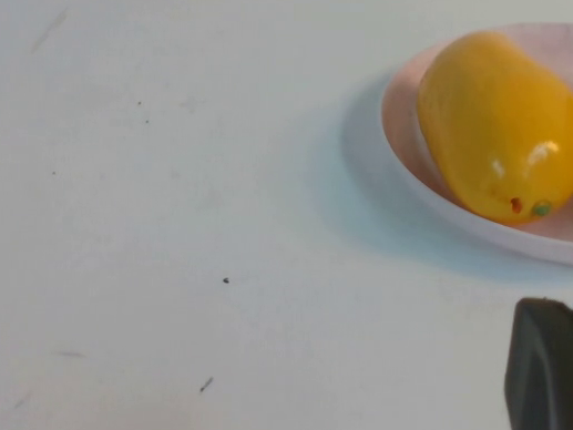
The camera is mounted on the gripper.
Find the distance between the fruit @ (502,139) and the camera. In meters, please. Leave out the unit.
0.272

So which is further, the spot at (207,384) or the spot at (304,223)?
spot at (304,223)

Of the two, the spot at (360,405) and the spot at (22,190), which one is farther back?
spot at (22,190)

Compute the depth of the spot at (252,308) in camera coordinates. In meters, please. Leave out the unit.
0.273

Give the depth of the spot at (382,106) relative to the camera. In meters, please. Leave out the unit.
0.357

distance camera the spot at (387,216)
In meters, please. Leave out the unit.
0.309

